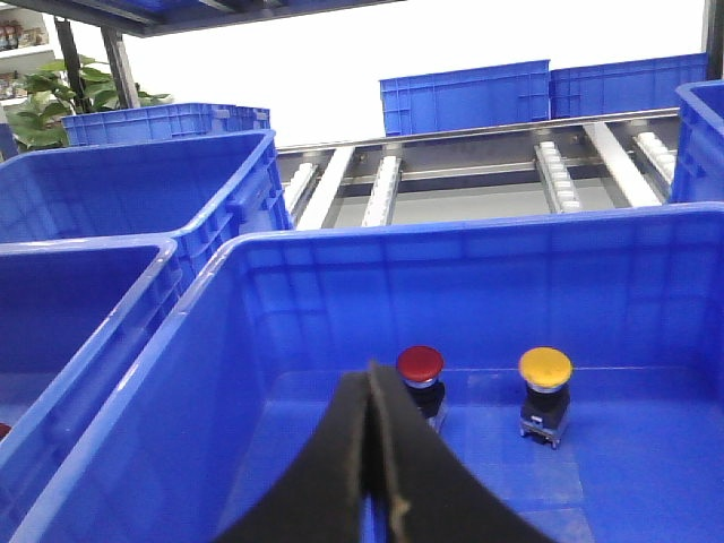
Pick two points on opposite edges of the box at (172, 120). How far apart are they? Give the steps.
Actual size ≈ 68.3 cm
Edge pixels: (68, 133), (268, 110)
Size in the image = √((268 - 68)² + (133 - 110)²) = 201 px
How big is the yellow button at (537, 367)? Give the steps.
Actual size ≈ 3.8 cm
Edge pixels: (519, 367), (571, 367)
Size in the image = 571 - 519 = 52 px
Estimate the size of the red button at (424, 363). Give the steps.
Actual size ≈ 3.8 cm
Edge pixels: (397, 363), (444, 363)
Size in the image = 444 - 397 = 47 px
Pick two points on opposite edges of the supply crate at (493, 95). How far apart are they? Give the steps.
Actual size ≈ 41.6 cm
Edge pixels: (383, 107), (548, 89)
Size in the image = √((548 - 383)² + (107 - 89)²) = 166 px
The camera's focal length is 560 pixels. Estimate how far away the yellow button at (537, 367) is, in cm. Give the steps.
Depth = focal length × actual size / size in the image = 560 × 3.8 / 52 = 40.9 cm
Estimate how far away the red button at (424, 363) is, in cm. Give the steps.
Depth = focal length × actual size / size in the image = 560 × 3.8 / 47 = 45.3 cm
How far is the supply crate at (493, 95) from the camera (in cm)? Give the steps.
Depth = focal length × actual size / size in the image = 560 × 41.6 / 166 = 140.3 cm
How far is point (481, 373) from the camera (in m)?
0.537
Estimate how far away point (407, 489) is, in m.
0.072
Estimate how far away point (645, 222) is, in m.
0.443
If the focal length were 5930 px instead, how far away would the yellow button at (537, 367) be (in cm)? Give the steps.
Depth = focal length × actual size / size in the image = 5930 × 3.8 / 52 = 433.3 cm
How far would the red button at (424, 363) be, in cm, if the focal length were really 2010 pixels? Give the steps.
Depth = focal length × actual size / size in the image = 2010 × 3.8 / 47 = 162.5 cm
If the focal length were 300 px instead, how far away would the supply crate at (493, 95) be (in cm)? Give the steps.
Depth = focal length × actual size / size in the image = 300 × 41.6 / 166 = 75.2 cm
